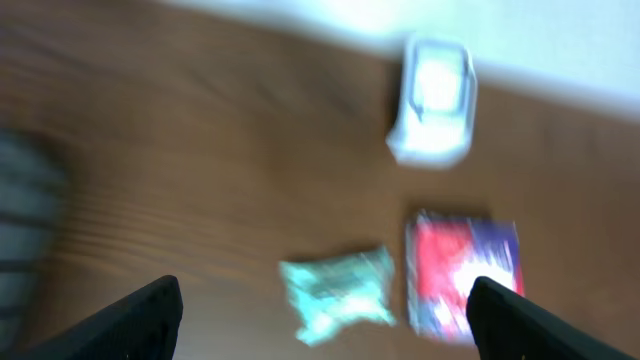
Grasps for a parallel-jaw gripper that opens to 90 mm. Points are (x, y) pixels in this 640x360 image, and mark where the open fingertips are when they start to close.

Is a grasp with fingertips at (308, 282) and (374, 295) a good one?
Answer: No

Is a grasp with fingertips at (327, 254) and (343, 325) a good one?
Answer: Yes

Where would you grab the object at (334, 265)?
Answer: [[339, 251], [349, 326]]

